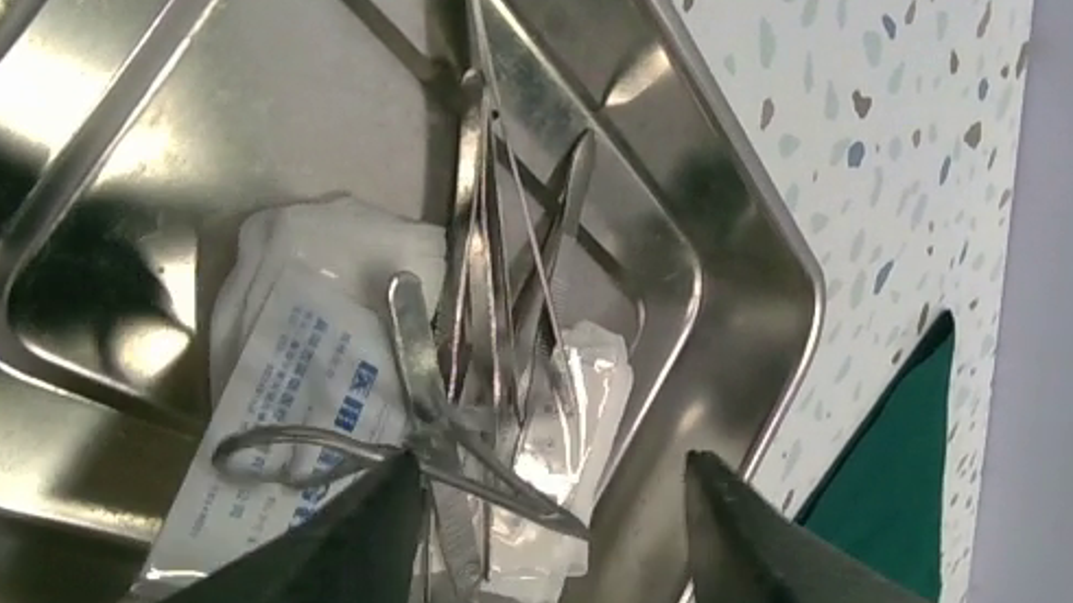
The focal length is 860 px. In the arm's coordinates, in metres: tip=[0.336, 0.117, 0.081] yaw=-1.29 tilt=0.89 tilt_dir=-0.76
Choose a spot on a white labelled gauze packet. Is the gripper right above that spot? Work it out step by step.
White labelled gauze packet: at (342, 239)
Where the gripper would land: (370, 361)
Offset right in the image ≈ 0.001 m
Offset up in the image ≈ 0.026 m
Image right, in the arm's axes = (cos(yaw), sin(yaw)) = (cos(-1.29), sin(-1.29)) = (0.277, -0.961)
Image up, in the arm's axes = (-sin(yaw), cos(yaw)) = (0.961, 0.277)
Move = offset right × image right + offset up × image up = 0.001 × (0.277, -0.961) + 0.026 × (0.961, 0.277) = (0.025, 0.006) m
Goal = tip + move = (0.336, 0.117) + (0.025, 0.006) = (0.361, 0.123) m
Distance to move = √(0.025² + 0.006²) = 0.026 m
Lined up (within 0.02 m)? 0.026 ≥ 0.02, so no
